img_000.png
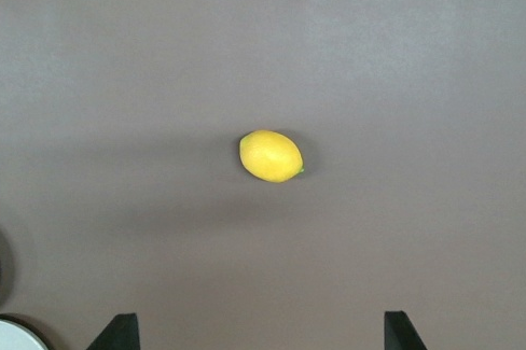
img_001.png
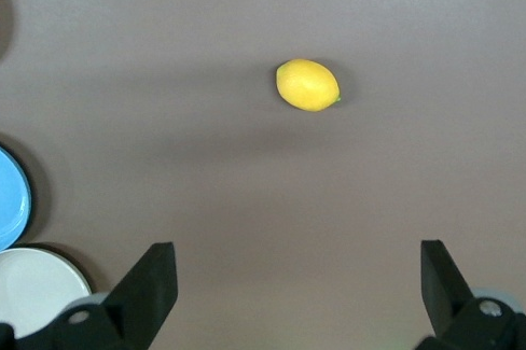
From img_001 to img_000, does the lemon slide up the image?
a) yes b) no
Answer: b
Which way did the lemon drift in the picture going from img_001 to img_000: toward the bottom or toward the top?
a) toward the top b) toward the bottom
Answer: b
